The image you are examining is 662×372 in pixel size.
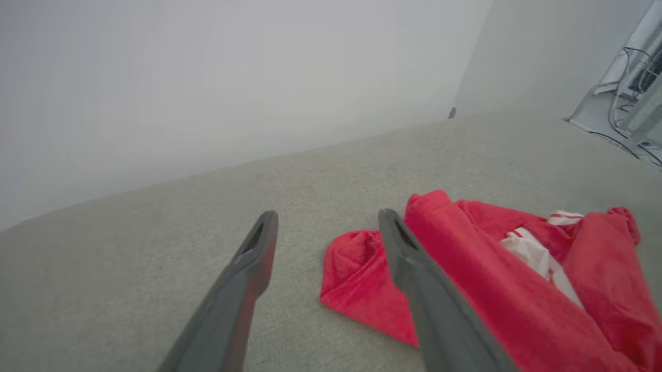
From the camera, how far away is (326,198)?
31.7cm

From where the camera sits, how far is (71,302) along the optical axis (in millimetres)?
222

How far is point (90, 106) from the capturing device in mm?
360

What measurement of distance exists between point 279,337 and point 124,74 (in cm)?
41.0

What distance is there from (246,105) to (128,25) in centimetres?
19.9

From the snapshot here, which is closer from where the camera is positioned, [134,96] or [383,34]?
[134,96]

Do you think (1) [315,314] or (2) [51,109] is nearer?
(1) [315,314]

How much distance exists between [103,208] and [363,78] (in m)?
0.507

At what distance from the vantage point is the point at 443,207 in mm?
225

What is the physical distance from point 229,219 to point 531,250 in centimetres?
30.6

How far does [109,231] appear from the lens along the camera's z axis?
28.6 cm

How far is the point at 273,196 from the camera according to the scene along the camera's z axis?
12.69 inches

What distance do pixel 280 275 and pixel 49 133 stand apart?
418 millimetres

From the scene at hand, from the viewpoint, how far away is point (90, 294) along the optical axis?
22.9 cm

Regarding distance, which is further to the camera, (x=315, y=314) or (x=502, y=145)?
(x=502, y=145)

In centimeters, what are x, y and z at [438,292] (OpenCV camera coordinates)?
(2.8, 3.0, 6.5)

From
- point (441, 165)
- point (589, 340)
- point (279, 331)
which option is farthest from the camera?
point (441, 165)

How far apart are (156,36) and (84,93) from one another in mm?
134

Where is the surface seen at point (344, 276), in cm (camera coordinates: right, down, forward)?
(1.4, 9.1, 23.4)

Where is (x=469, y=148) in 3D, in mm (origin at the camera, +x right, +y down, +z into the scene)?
(225, -49, 404)

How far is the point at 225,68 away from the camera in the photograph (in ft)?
1.361

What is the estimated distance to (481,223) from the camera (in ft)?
0.880

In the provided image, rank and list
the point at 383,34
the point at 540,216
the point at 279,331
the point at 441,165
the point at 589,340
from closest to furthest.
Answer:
the point at 589,340
the point at 279,331
the point at 540,216
the point at 441,165
the point at 383,34
